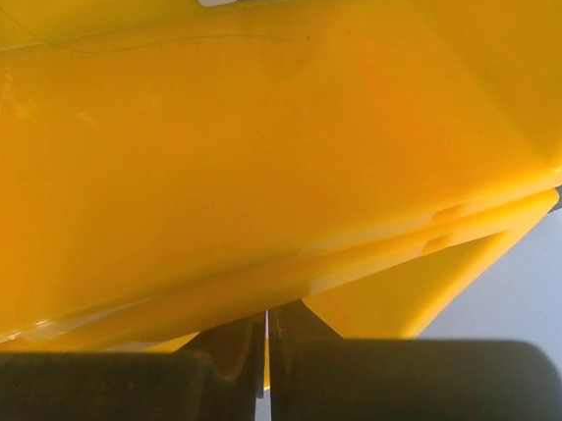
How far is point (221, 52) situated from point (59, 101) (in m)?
0.04

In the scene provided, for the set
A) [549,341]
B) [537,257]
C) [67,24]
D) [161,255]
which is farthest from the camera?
[537,257]

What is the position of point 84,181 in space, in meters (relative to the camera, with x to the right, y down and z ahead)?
(-0.039, -0.006, 0.084)

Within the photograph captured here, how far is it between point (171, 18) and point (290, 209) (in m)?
0.06

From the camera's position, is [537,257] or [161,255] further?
[537,257]

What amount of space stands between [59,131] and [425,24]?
9.1cm

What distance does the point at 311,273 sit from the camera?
3.28 inches

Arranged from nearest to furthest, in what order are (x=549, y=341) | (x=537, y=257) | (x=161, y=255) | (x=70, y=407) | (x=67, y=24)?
(x=70, y=407) < (x=161, y=255) < (x=67, y=24) < (x=549, y=341) < (x=537, y=257)

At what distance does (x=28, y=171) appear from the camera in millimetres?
84

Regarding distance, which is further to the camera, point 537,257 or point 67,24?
point 537,257

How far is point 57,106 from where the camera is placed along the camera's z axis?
0.09m

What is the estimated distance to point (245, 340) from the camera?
0.266 feet

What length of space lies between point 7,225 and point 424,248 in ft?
0.28

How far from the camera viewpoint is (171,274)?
0.08 m

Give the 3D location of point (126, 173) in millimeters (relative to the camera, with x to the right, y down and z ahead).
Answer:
(-31, -7, 85)

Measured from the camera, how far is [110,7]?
104 millimetres

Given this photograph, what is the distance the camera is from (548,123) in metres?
0.09

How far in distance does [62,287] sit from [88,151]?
29mm

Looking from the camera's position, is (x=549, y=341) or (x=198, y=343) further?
(x=549, y=341)

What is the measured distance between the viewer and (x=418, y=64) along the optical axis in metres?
0.10

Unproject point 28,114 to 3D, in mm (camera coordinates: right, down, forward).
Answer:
(-55, -21, 91)

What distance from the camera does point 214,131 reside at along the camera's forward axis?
0.09 m

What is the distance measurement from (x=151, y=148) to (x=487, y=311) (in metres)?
0.35
